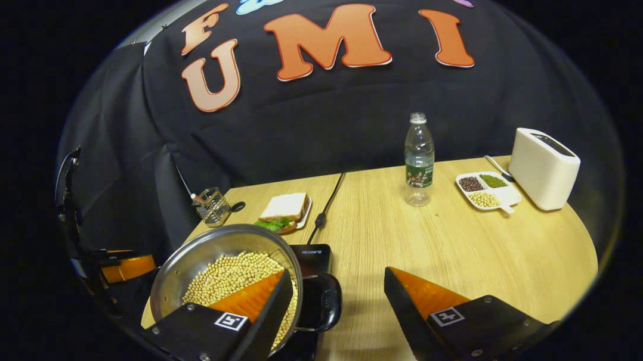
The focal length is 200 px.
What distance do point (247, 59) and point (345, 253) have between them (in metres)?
0.70

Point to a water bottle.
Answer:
(418, 158)

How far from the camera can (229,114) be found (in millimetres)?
611

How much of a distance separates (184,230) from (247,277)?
0.68 metres

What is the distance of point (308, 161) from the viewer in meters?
0.69

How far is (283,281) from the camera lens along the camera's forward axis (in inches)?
4.69

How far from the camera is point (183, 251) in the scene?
0.24 metres

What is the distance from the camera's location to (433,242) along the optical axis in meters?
0.29

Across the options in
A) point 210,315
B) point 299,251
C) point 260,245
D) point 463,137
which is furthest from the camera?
point 463,137

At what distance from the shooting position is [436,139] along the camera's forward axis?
1.820 feet

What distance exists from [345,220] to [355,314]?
0.24 meters

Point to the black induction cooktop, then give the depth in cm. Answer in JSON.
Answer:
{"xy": [311, 254], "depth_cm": 28.4}

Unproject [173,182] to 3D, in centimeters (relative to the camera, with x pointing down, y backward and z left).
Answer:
(-0.1, -66.4, 65.5)

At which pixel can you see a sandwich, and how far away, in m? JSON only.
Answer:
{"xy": [286, 208], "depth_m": 0.442}

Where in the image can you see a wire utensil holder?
(212, 207)

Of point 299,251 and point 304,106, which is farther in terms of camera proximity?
point 304,106

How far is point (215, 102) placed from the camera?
0.59 m

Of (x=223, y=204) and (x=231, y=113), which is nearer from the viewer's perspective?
(x=223, y=204)

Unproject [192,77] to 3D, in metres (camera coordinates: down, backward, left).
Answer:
(-0.476, -0.522, 0.521)

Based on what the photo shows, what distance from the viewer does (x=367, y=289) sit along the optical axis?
0.25m

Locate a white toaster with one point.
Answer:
[542, 168]

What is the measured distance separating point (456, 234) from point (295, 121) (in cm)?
57.3
